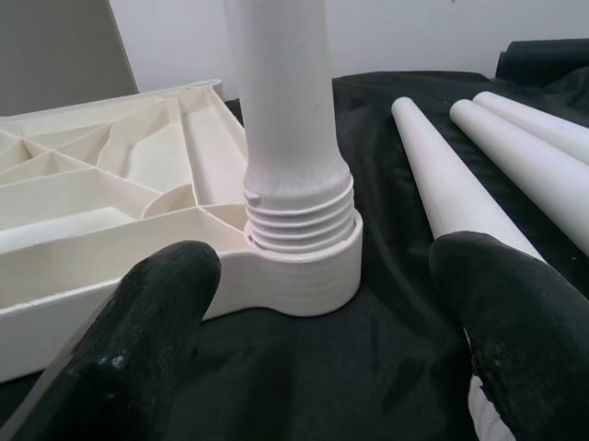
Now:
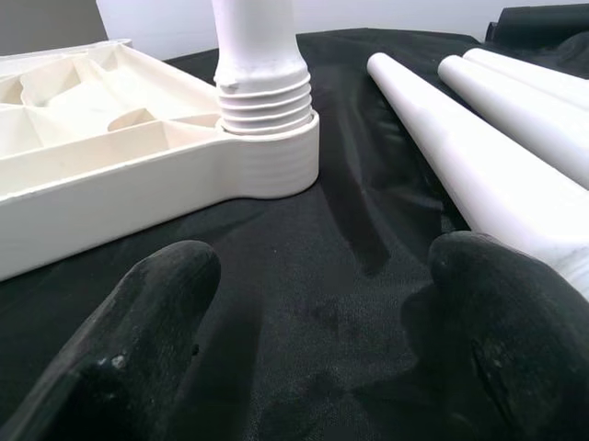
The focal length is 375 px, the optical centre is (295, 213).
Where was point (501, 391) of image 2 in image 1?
on the gripper
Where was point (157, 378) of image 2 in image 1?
on the gripper
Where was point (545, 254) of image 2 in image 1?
hidden
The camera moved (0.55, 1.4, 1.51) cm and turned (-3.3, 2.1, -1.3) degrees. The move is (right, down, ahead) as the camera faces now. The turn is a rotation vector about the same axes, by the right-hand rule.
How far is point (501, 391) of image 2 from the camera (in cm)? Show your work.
In image 1: it moves with the camera, so can't triangulate
Estimated depth ≈ 7.0 cm
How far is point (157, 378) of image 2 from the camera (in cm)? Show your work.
In image 1: it moves with the camera, so can't triangulate
Estimated depth ≈ 6.6 cm
